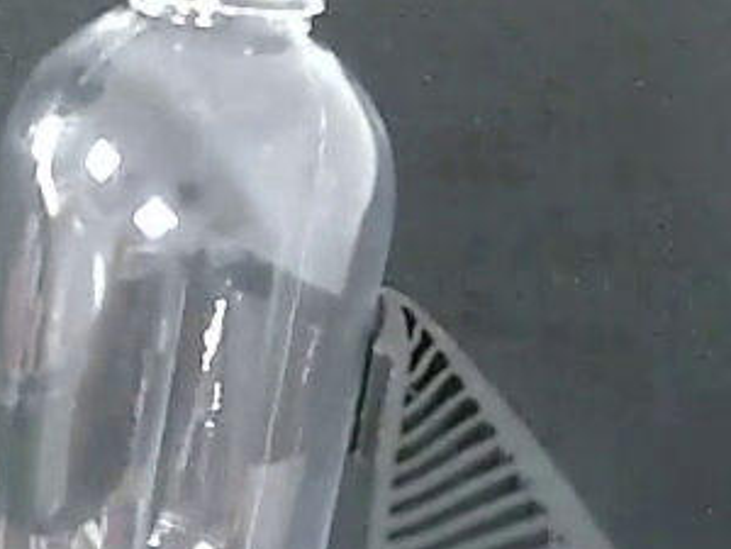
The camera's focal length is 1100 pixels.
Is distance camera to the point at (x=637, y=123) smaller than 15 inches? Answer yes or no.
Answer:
Yes.
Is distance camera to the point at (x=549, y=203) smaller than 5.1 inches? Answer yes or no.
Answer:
No.
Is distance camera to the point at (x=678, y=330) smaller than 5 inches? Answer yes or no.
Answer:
No.
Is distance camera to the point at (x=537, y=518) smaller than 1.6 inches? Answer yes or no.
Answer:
No.
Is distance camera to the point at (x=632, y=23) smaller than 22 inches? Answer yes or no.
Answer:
Yes.
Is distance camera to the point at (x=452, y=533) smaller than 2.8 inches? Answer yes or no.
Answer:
No.
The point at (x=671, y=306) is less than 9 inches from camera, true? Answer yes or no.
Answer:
No.
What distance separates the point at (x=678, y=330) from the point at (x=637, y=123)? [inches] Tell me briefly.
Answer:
Estimated: 2.1 inches.
